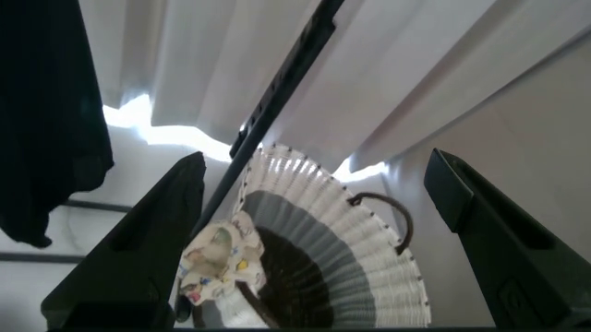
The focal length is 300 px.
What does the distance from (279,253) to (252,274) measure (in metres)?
0.454

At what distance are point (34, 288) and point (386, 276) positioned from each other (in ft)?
2.443

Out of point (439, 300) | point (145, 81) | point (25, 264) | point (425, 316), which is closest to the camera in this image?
point (425, 316)

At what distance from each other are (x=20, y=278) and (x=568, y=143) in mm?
1433

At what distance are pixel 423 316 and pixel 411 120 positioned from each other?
0.734 m

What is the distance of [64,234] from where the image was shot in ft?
2.303

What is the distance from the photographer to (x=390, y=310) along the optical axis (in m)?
0.593

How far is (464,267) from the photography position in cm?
100.9

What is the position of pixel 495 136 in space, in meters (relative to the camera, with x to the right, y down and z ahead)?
(0.701, -0.099, 1.016)

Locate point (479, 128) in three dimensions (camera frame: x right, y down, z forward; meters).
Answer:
(0.674, -0.134, 1.062)

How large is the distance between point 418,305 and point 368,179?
859 mm

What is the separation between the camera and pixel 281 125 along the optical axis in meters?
0.970

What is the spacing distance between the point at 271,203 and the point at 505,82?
87.7 cm

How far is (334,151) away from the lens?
110.1 cm

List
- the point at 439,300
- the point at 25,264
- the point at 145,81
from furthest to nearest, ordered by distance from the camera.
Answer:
the point at 439,300 > the point at 145,81 > the point at 25,264

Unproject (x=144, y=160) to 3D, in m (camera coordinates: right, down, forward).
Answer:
(-0.437, -0.014, 0.875)

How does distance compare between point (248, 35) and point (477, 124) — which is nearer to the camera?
point (248, 35)

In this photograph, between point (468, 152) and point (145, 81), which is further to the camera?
point (468, 152)

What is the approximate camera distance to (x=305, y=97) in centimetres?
89.1

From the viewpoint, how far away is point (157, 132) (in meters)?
0.915

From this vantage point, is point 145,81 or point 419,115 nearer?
point 145,81

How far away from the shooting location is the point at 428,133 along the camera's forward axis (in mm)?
1172

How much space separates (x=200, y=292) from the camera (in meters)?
0.410
